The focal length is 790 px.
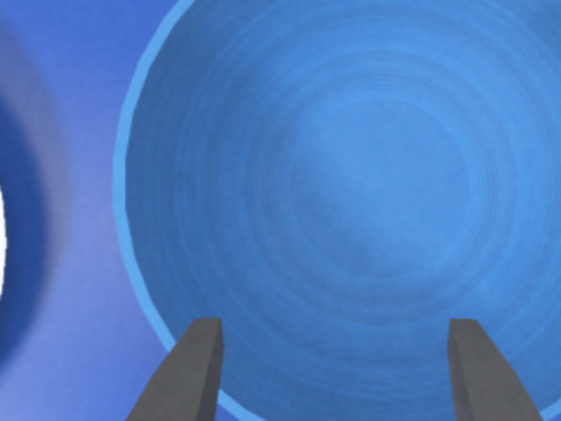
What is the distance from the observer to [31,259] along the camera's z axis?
260 millimetres

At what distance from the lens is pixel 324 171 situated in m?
0.253

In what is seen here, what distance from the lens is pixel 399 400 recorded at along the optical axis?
225 mm

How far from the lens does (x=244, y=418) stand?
7.94 inches

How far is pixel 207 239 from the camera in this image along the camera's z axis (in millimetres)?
236

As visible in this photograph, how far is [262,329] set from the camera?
0.235 meters

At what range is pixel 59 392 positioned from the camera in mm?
260

